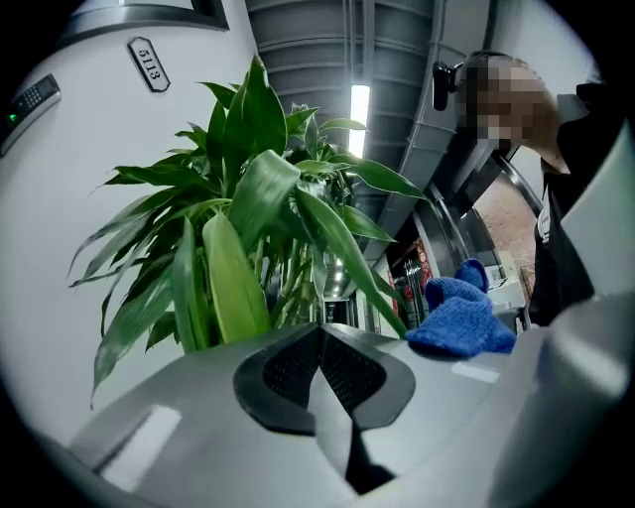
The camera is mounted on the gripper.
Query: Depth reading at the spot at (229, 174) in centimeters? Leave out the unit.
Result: 24.1
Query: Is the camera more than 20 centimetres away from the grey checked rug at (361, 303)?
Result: Can't see any grey checked rug
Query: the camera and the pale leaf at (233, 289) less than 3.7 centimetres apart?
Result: Nope
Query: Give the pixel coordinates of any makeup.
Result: No makeup visible
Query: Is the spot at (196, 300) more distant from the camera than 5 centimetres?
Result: Yep
